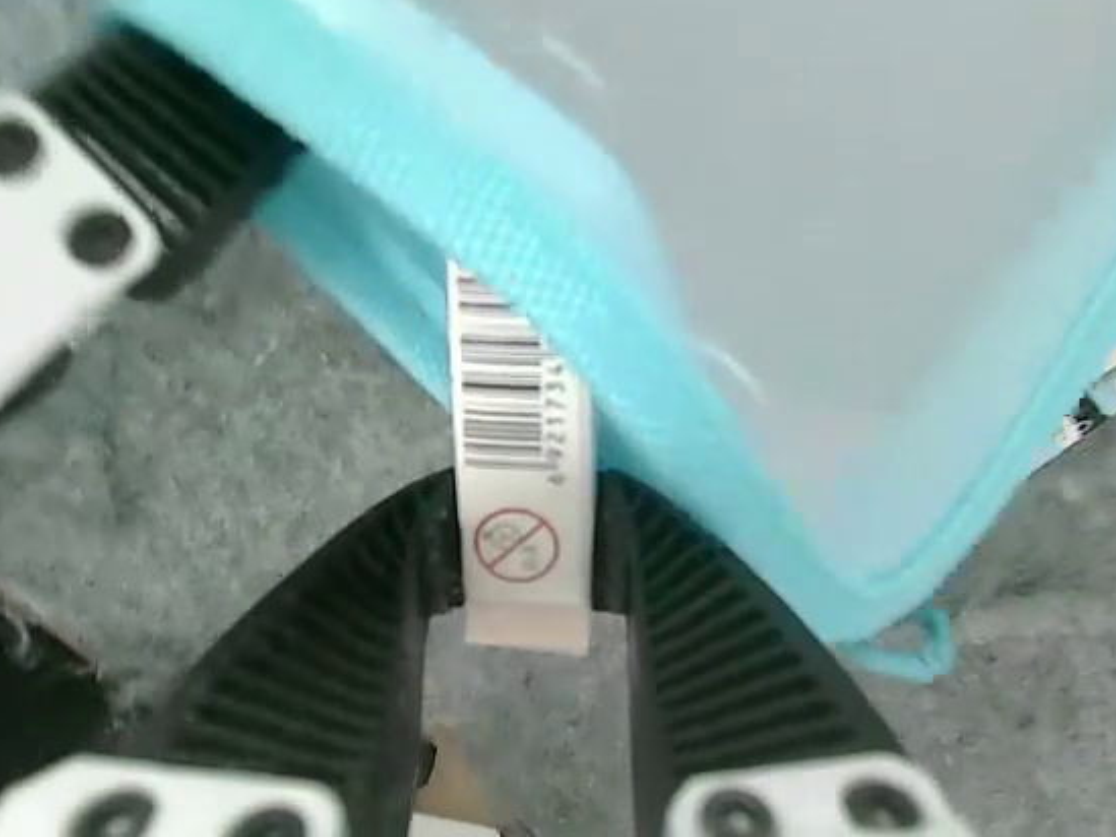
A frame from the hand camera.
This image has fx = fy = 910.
How wide do my fingers need to spread to hold the small white tag, in inches? Number only.
Answer: 0.7
What's the range from the camera to the small white tag, in inches? Number only.
Answer: 4.5
